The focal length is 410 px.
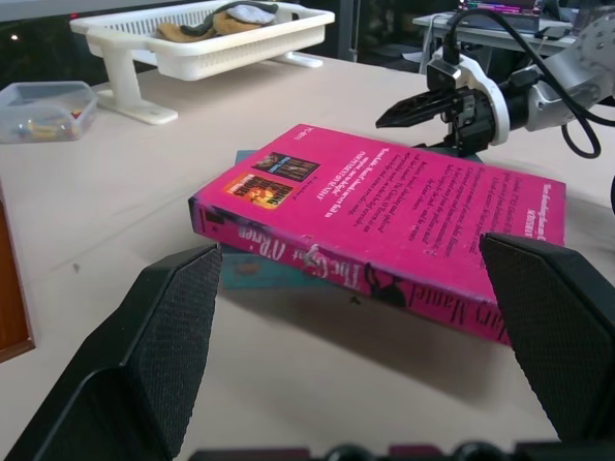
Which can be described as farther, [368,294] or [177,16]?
[177,16]

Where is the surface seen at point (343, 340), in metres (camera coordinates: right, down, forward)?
(0.022, 0.068, 0.251)

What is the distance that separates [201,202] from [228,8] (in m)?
0.53

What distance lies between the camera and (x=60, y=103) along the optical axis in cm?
54.4

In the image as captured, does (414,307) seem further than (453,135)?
No

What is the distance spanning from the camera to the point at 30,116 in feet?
1.60

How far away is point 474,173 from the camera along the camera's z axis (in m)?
0.30

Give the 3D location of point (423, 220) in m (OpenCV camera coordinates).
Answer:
(0.072, -0.006, 0.255)

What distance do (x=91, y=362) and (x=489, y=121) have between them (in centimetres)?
38.0

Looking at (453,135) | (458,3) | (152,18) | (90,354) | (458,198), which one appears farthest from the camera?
(458,3)

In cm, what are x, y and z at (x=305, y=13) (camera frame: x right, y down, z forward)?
(-0.4, -38.9, 72.5)

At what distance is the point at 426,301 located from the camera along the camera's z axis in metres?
0.21

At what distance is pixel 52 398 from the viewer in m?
0.06

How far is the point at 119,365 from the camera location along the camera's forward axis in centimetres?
5.9

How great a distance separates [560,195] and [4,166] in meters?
0.51

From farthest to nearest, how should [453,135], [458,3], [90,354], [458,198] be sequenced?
[458,3] → [453,135] → [458,198] → [90,354]

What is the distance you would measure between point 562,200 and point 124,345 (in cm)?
29.7

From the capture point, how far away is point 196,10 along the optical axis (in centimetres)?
75.2

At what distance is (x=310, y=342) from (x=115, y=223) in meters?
0.20

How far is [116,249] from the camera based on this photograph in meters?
0.32

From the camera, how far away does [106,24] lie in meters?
0.64

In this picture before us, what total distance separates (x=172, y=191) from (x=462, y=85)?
0.29 meters
